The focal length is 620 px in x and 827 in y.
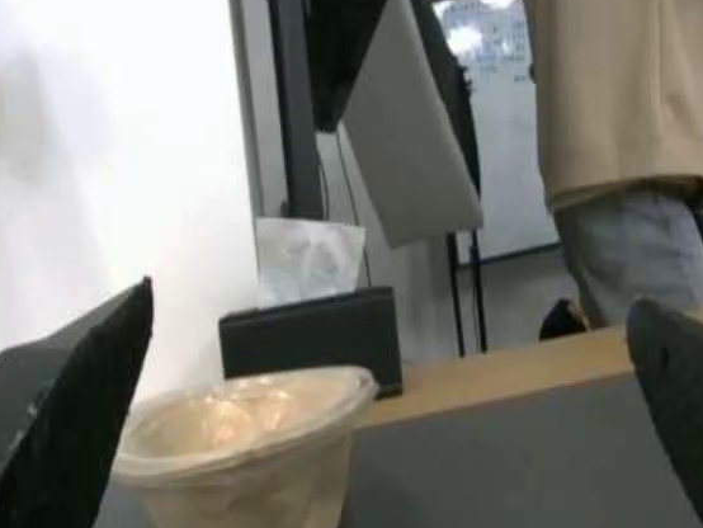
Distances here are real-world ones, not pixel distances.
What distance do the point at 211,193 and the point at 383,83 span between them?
119.9cm

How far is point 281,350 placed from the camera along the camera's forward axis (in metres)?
0.668

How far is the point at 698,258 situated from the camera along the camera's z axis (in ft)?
3.987

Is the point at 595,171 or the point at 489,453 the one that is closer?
the point at 489,453

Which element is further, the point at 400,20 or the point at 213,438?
the point at 400,20

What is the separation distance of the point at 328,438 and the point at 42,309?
2.317 feet

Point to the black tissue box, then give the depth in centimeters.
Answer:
(310, 334), 67.1 centimeters

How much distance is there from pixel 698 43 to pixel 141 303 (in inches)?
54.92

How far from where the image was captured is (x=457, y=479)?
0.404 metres

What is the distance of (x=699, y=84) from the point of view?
4.086 ft

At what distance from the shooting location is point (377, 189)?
7.578 ft

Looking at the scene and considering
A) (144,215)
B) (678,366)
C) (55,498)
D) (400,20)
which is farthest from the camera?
(400,20)

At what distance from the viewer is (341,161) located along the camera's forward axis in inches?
112.65

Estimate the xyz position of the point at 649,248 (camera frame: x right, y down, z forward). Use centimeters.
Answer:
(59.3, -2.4, 123.5)

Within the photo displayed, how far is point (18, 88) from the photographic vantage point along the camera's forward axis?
837mm

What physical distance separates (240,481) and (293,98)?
2.637ft

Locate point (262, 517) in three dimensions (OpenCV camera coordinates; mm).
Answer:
(-40, 84, 268)

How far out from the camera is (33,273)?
32.86 inches
